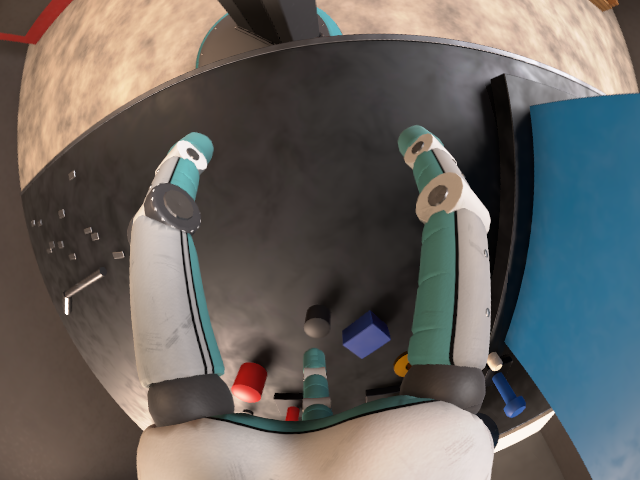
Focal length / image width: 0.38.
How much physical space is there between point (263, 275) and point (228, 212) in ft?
0.324

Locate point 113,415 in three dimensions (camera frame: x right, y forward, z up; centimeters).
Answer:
(-299.0, 187.6, -254.1)

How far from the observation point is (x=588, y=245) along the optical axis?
143 millimetres

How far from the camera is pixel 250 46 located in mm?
637

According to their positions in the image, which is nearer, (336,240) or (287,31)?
(336,240)

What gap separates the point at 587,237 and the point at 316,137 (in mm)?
341

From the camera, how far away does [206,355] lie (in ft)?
0.132

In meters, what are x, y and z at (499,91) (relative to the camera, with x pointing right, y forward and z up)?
(0.236, 0.212, 0.195)

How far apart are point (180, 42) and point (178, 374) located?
1.509 m

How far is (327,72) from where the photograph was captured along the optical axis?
0.788 ft

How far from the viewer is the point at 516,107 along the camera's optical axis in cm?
20.1

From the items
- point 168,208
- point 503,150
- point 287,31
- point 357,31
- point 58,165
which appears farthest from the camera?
point 357,31

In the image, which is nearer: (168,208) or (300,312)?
(168,208)

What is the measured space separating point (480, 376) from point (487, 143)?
331 millimetres

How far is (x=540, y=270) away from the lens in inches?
9.12

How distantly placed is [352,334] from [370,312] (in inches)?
1.60

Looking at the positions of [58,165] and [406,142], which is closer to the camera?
[406,142]

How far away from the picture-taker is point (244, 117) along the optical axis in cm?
26.2

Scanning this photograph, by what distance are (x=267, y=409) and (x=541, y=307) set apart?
0.554 m

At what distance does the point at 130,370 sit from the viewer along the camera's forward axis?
0.453 metres

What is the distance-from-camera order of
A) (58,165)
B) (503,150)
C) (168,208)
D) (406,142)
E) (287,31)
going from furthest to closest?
(287,31) > (58,165) > (503,150) > (406,142) > (168,208)

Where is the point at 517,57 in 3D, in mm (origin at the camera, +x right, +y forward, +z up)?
(297, 198, 274)

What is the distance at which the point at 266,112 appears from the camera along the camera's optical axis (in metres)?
0.259
